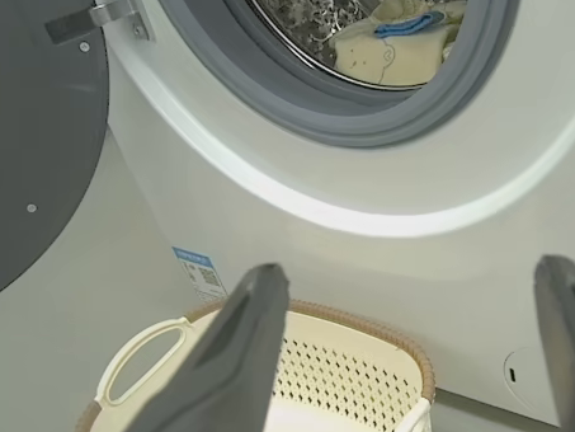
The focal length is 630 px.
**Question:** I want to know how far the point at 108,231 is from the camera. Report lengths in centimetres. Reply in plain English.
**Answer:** The camera is separated from the point at 108,231 by 112.9 centimetres.

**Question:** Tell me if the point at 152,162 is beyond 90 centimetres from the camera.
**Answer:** No.

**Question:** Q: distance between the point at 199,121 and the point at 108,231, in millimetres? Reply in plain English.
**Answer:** The Euclidean distance from the point at 199,121 to the point at 108,231 measures 569 millimetres.

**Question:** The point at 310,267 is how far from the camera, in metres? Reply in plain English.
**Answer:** Seen from the camera, the point at 310,267 lies at a depth of 0.625 metres.

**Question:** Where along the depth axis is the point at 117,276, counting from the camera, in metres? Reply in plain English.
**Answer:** The point at 117,276 lies at roughly 1.007 metres from the camera.

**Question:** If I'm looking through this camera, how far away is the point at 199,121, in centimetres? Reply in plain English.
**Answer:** The point at 199,121 has a depth from the camera of 61.5 centimetres.

